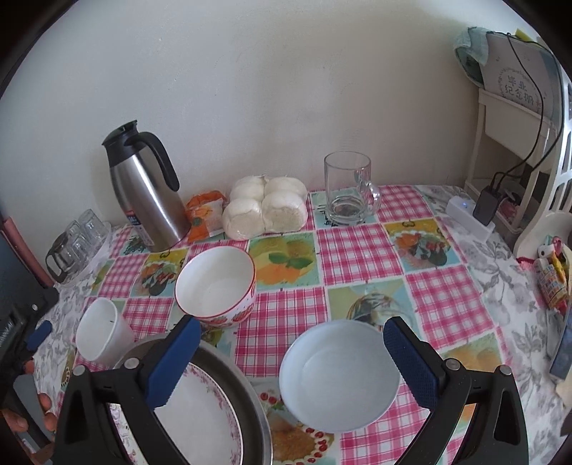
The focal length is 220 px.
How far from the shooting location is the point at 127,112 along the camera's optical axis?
13.11 inches

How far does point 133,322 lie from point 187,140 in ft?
1.301

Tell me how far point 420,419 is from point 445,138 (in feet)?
1.904

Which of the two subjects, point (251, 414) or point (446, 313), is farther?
point (446, 313)

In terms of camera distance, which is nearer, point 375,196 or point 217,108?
point 375,196

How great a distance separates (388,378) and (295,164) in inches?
17.63

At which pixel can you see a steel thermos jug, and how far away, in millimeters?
(143, 190), 332 millimeters

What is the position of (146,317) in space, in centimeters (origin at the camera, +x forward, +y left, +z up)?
(30.5, 24.6, -11.2)

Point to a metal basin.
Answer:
(250,393)

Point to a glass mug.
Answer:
[349, 190]

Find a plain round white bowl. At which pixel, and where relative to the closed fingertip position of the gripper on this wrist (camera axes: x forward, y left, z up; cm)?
(340, 376), offset (6.9, -5.1, -9.2)

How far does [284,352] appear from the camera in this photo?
0.250 meters

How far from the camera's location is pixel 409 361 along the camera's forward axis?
0.073 meters

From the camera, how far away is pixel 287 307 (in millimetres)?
292

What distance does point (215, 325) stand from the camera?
0.251m

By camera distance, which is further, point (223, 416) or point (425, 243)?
point (425, 243)

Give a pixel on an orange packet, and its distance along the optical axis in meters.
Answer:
(206,215), 0.403 meters

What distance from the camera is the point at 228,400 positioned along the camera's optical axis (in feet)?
0.538

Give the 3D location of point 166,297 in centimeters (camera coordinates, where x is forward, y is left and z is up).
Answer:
(32.9, 21.2, -7.7)

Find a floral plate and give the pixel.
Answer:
(200,419)

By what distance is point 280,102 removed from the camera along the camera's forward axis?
37.1 centimetres

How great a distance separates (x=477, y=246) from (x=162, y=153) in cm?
58.9

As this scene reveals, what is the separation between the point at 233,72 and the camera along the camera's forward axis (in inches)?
12.49
